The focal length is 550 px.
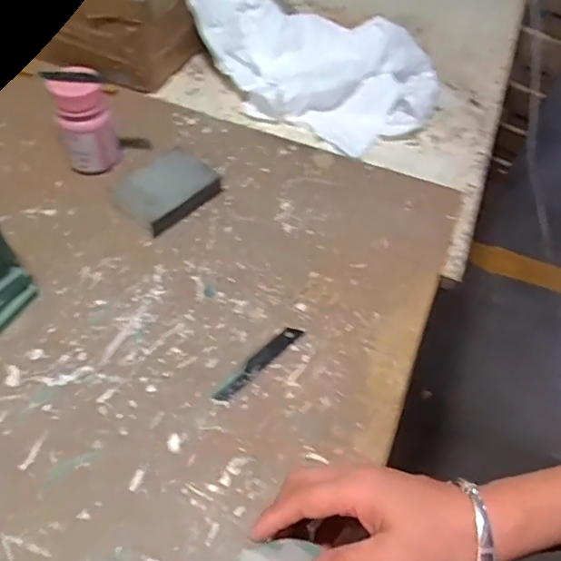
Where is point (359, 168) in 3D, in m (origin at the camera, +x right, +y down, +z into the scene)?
(0.092, -0.132, 0.643)

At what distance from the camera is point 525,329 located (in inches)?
63.34

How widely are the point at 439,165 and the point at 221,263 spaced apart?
0.326 meters

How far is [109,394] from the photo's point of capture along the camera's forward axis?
446 mm

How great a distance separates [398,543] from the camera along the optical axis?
30.4 centimetres

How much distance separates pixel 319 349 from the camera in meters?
0.485

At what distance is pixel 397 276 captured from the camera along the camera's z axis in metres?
0.546

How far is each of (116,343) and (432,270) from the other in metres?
0.318

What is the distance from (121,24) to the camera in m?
0.670

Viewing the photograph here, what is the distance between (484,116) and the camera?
737 millimetres

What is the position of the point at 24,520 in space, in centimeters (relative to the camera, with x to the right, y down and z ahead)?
(-18.0, 16.8, 38.4)

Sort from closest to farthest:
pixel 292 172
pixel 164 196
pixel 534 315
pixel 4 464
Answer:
pixel 4 464 → pixel 164 196 → pixel 292 172 → pixel 534 315

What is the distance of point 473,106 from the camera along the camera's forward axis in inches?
30.20

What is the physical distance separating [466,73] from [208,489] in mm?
730

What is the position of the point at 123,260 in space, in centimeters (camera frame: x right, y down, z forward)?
(-15.3, -2.0, 53.6)

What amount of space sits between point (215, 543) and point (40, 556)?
11.8cm

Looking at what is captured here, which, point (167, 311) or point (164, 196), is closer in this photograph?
point (167, 311)

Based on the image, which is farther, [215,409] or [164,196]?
[164,196]

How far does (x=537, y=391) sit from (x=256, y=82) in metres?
1.194

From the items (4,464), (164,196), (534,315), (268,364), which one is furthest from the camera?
(534,315)

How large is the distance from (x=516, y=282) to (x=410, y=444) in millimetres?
699

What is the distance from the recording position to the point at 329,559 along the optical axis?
315mm
